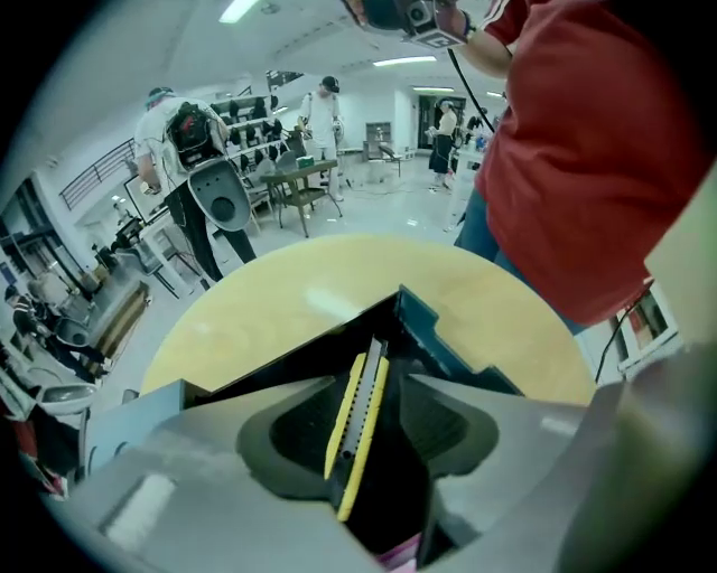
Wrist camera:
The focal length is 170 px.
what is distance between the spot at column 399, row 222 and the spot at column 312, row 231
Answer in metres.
0.965 metres or so.
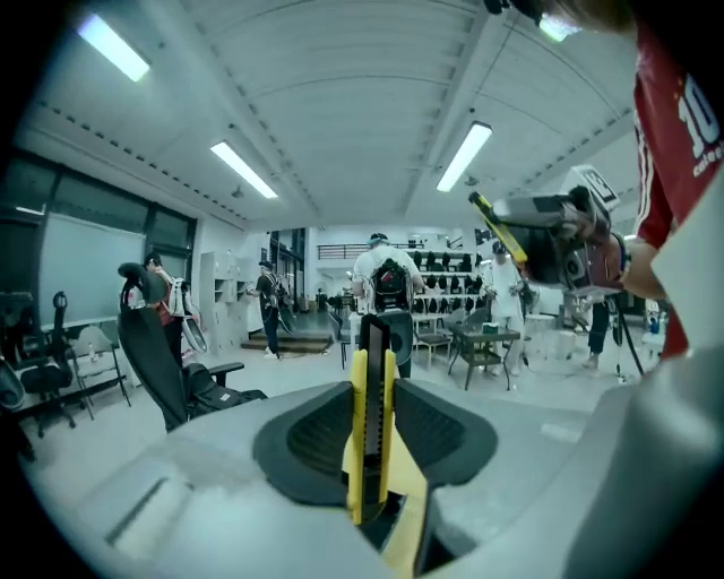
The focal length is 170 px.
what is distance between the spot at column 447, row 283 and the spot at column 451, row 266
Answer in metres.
0.354 metres or so.
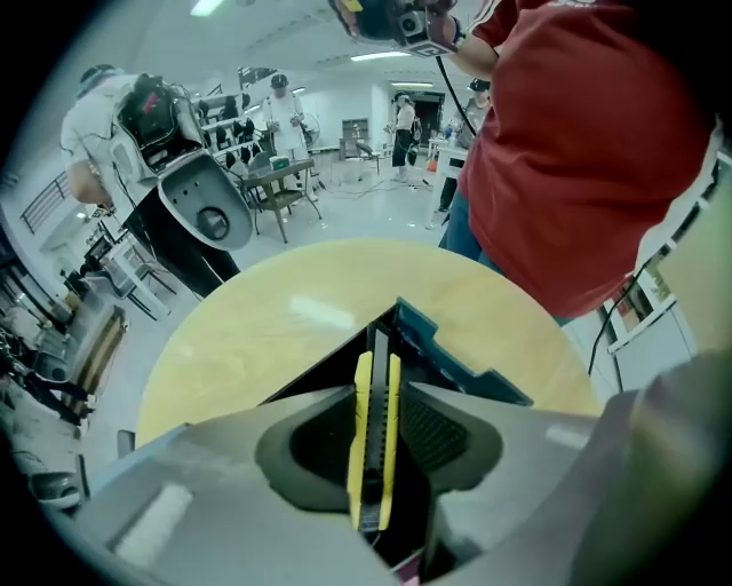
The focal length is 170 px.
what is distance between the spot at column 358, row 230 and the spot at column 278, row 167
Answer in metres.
0.945 metres or so.
